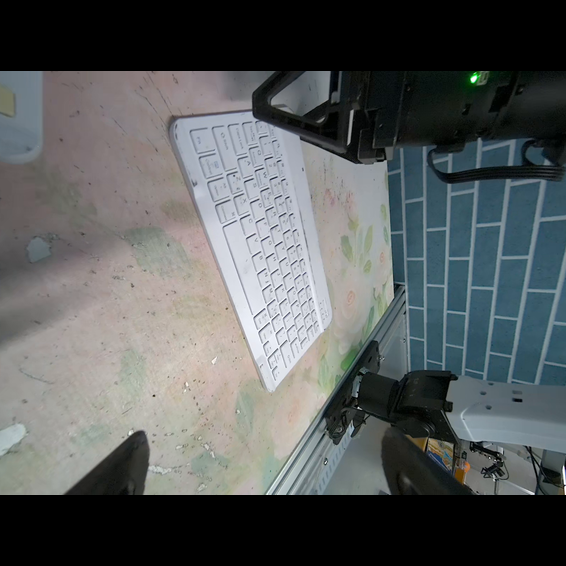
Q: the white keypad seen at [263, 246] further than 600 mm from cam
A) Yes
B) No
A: B
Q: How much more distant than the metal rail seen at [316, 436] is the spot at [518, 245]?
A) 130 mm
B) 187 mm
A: A
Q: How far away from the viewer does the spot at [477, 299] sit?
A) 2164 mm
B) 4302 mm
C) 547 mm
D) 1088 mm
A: C
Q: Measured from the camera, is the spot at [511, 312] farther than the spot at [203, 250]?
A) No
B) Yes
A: B
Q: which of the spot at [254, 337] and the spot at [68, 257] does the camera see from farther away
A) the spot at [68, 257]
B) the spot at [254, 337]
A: B
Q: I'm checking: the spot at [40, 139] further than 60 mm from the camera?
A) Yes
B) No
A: A
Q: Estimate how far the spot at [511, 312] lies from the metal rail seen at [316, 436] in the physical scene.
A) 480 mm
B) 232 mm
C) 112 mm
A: A
